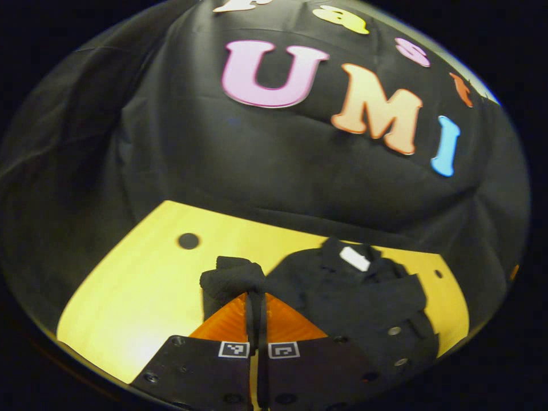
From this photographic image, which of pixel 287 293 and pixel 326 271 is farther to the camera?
pixel 326 271

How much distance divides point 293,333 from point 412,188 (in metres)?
0.731

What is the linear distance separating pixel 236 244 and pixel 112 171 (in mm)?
569

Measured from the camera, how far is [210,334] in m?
0.069

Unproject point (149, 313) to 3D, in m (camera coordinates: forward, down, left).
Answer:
(0.179, 0.191, 0.186)

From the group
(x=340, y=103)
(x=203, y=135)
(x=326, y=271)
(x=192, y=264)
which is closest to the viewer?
(x=192, y=264)

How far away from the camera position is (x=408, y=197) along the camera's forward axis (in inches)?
22.62

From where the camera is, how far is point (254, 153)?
0.530 m

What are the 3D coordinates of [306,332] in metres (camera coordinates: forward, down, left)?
(0.077, 0.081, -0.021)

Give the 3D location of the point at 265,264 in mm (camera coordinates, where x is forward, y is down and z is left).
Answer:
(348, 136, 15)

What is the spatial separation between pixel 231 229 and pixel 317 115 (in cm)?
43.4

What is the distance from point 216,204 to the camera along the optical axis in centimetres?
61.8

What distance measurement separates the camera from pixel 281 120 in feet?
1.547

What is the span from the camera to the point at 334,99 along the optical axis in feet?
1.401

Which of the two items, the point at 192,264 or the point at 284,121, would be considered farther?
the point at 284,121

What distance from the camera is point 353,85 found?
1.302ft

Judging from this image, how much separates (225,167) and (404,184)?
2.139 ft

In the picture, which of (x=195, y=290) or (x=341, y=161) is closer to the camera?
(x=195, y=290)

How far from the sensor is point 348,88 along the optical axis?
0.404 m

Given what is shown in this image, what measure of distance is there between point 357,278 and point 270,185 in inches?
15.99

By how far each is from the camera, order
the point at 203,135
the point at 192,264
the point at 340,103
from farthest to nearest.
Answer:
the point at 203,135, the point at 340,103, the point at 192,264

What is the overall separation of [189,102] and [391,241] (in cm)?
103.5

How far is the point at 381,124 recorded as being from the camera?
0.453 meters
